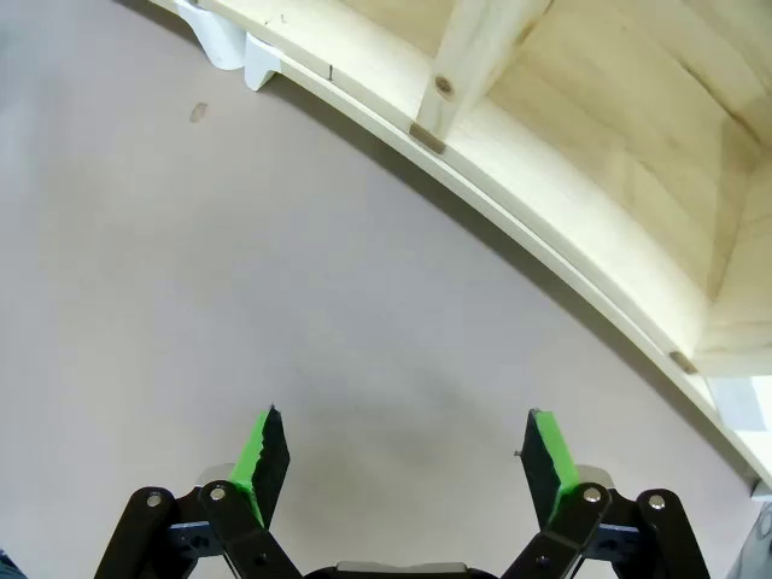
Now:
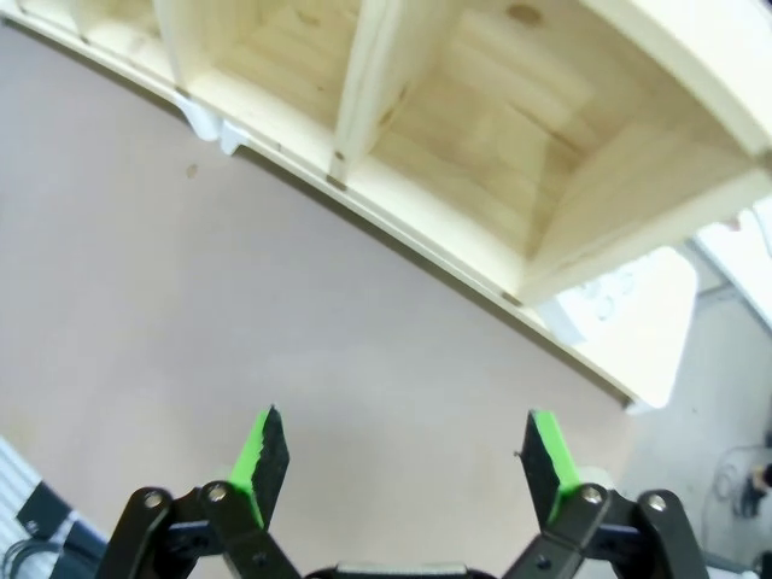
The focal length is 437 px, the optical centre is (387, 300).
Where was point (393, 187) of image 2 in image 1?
[524, 156]
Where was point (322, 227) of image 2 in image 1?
[393, 210]
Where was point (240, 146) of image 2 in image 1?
[273, 76]
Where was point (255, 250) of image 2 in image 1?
[281, 239]
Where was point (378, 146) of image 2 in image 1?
[499, 85]
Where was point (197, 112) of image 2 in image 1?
[208, 24]
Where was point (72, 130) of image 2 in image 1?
[53, 61]
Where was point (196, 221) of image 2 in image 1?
[194, 187]
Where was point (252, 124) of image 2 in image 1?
[288, 35]
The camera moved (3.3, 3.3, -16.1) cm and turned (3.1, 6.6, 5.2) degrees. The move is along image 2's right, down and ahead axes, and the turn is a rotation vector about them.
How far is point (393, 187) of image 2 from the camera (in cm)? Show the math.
In image 1: (524, 156)
Lens distortion: too large to triangulate
Depth by eye ≈ 37.8 cm
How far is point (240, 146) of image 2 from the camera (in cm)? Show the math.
In image 1: (273, 76)
Lens distortion: too large to triangulate
Depth by eye ≈ 43.2 cm
